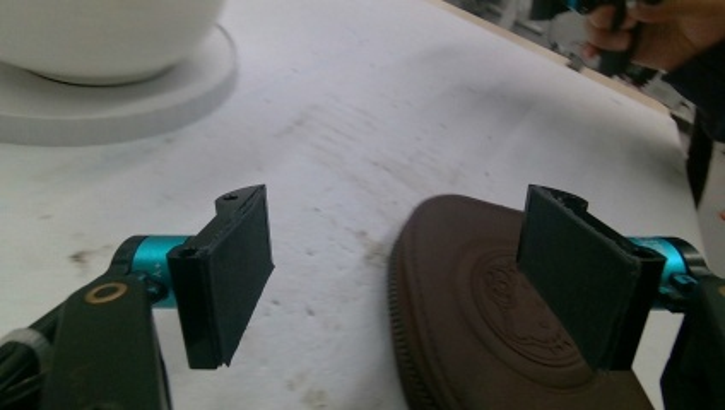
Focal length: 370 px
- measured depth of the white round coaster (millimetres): 162
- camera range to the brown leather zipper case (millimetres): 155
